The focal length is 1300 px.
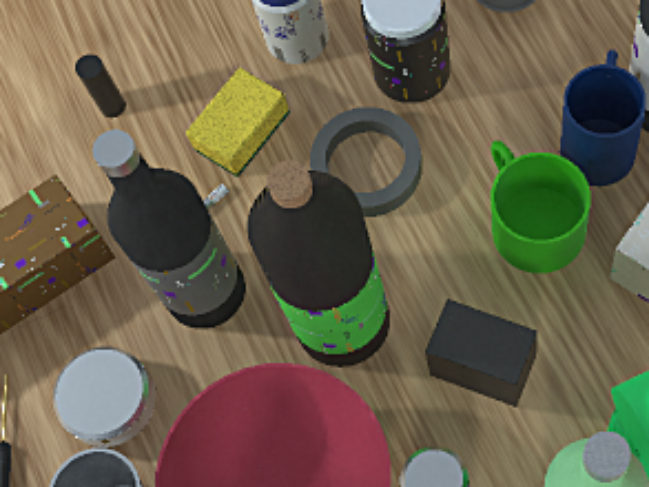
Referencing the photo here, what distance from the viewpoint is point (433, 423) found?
115.1 cm

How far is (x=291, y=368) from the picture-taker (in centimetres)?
111.7

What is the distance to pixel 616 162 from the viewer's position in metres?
1.170

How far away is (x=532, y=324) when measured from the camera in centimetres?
117.2

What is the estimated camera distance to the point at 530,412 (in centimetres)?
114.2

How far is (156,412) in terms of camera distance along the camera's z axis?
1.191m

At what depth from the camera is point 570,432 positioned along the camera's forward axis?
1.131 m

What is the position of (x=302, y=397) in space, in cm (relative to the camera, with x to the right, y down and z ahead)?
(-1.8, 13.4, 114.2)

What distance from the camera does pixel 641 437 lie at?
0.981 meters

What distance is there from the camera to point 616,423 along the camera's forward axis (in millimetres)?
1093
